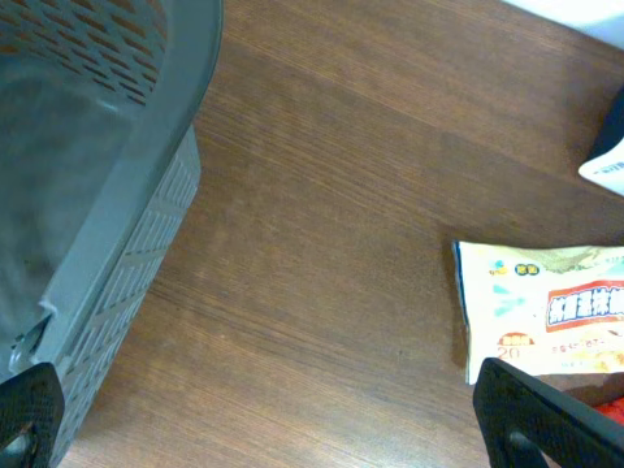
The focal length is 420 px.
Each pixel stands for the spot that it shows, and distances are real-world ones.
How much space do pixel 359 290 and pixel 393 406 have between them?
0.12 metres

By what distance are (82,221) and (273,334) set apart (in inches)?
8.41

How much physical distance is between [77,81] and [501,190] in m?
0.43

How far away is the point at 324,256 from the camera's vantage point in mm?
425

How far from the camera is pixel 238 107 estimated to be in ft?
1.39

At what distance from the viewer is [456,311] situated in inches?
17.14

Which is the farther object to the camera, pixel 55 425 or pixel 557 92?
pixel 557 92

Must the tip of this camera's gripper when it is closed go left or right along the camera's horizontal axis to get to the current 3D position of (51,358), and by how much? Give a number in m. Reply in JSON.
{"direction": "left", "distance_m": 0.075}

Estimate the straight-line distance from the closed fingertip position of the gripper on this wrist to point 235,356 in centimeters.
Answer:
33.6

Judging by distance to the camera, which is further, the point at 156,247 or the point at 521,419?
the point at 156,247

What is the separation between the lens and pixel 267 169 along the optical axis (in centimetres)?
42.4

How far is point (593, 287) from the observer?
0.41 m

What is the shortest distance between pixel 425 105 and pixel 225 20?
0.733 feet

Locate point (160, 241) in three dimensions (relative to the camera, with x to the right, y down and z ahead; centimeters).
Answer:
(-11.7, 0.6, 31.6)

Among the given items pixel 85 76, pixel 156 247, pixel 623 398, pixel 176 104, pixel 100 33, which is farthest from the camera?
pixel 623 398

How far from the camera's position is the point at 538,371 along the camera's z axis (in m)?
0.42

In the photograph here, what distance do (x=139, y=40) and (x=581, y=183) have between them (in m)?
0.43

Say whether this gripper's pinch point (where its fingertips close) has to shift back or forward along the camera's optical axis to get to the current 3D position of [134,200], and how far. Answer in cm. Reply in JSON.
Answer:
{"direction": "forward", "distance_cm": 4.1}

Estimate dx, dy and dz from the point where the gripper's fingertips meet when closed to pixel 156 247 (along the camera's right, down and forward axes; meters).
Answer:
(-0.110, -0.023, 0.223)

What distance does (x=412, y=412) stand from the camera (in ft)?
1.40

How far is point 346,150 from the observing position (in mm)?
432

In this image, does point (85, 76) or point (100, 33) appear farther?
point (85, 76)

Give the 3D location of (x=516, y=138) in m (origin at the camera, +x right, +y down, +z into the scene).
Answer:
(0.207, -0.097, 0.449)

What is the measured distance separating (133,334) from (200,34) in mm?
342

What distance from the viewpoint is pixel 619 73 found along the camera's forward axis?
46.0cm

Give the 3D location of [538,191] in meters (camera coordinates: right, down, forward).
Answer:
(0.228, -0.043, 0.448)

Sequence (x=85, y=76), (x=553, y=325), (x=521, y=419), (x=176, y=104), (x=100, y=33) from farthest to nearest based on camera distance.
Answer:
(x=553, y=325), (x=85, y=76), (x=100, y=33), (x=176, y=104), (x=521, y=419)
